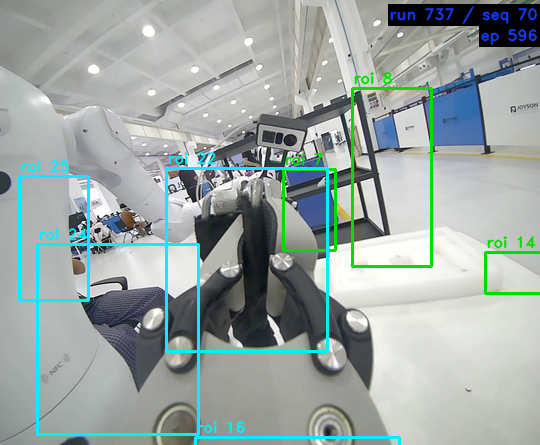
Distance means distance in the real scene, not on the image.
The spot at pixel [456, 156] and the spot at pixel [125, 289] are 4.96 m apart.
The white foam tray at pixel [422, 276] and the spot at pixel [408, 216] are 1.98 m apart.
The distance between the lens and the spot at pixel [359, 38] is 3.30 m.
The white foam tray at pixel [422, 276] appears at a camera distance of 0.37 m.
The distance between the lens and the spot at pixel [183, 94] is 5.99 m.
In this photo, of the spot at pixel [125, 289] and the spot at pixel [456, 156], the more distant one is the spot at pixel [456, 156].
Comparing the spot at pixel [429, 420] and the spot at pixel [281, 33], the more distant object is the spot at pixel [281, 33].
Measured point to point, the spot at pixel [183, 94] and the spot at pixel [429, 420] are 7.45 m apart.
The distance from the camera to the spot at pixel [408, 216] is 1.95 m.
